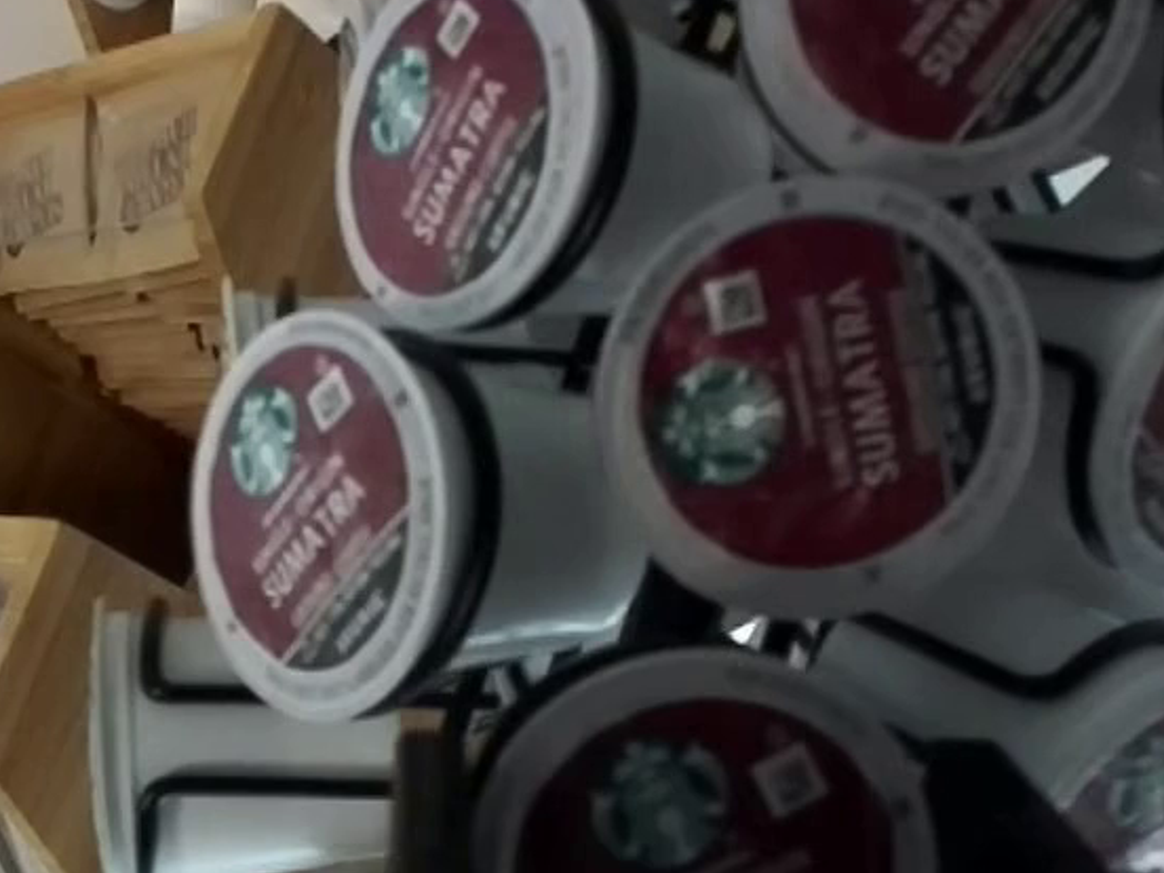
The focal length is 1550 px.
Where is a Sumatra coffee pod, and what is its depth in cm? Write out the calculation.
Location: (817, 365)
Opposite edges: (600, 420), (1036, 374)
Span in the image = √((1036 - 600)² + (420 - 374)²) = 438 px
True span ≈ 4.8 cm
Distance = focal length × true span / span in the image = 1550 × 4.8 / 438 = 17.0 cm
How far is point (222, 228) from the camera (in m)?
0.372
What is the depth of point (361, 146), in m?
0.219
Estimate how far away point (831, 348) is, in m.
0.172
